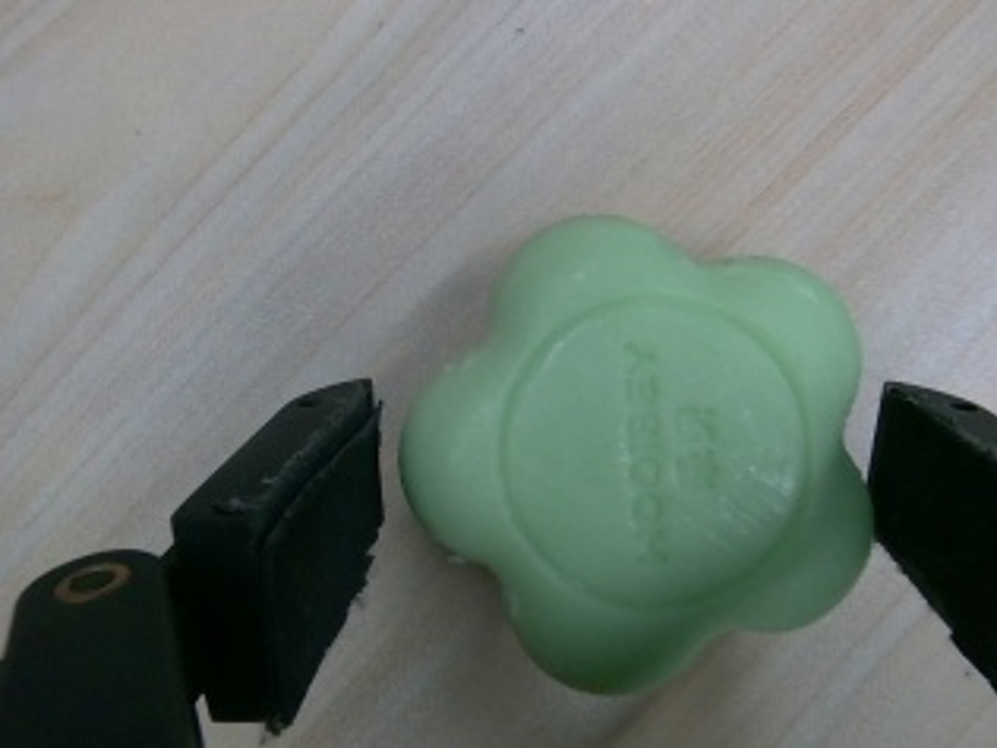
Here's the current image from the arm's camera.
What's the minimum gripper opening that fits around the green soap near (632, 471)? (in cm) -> 5.7
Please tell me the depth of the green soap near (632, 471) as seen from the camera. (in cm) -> 8.4
